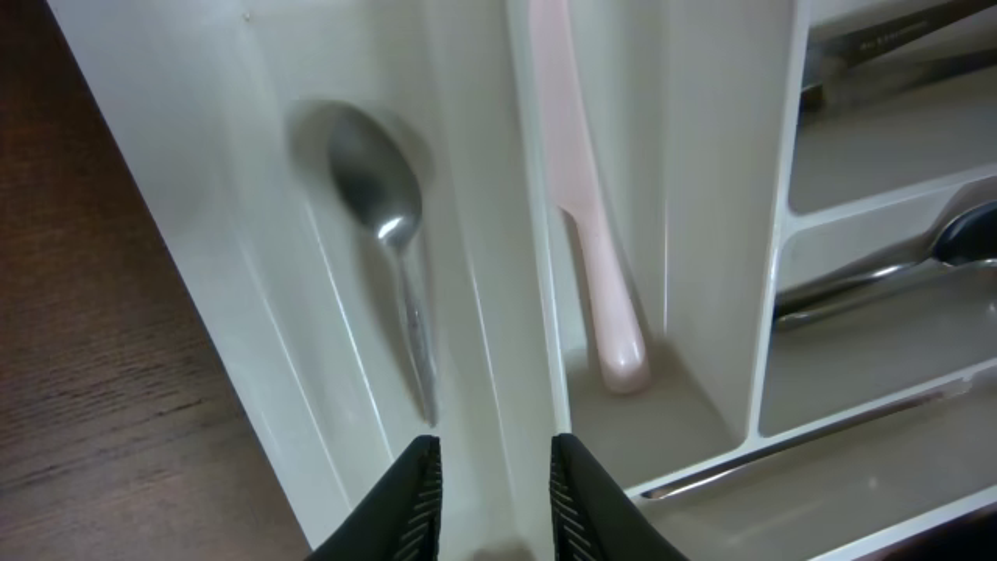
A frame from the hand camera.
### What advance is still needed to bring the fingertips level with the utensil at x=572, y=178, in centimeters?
Approx. 11.3 cm.

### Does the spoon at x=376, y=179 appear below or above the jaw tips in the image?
The spoon at x=376, y=179 appears above the jaw tips in the image.

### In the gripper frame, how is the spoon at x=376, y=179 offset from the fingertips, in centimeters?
It's 4.0 cm left, 3.0 cm up and 9.1 cm forward.

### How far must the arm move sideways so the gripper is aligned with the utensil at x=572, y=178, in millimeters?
It comes to 27 mm right.

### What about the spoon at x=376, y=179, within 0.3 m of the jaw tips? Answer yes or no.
Yes

